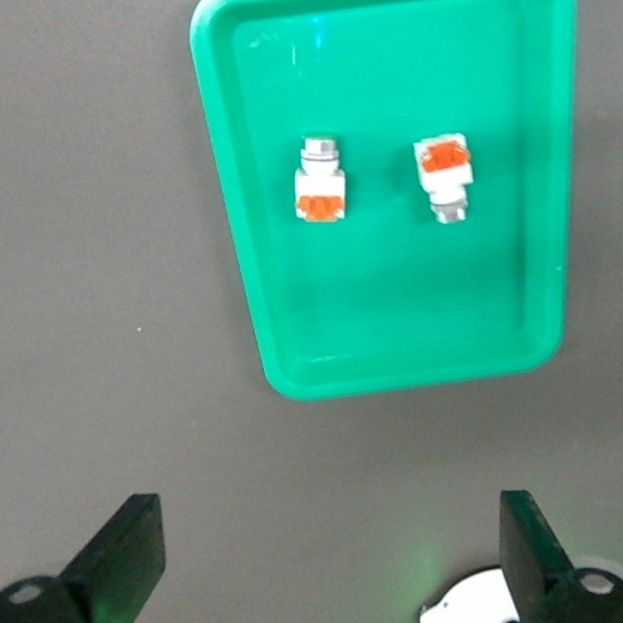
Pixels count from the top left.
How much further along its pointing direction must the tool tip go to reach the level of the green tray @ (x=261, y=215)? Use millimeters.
Roughly 309 millimeters.
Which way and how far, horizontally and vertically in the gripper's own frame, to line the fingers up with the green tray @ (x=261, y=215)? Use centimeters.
It's 7.7 centimeters to the left and 11.3 centimeters up.
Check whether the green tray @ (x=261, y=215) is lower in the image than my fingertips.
No.
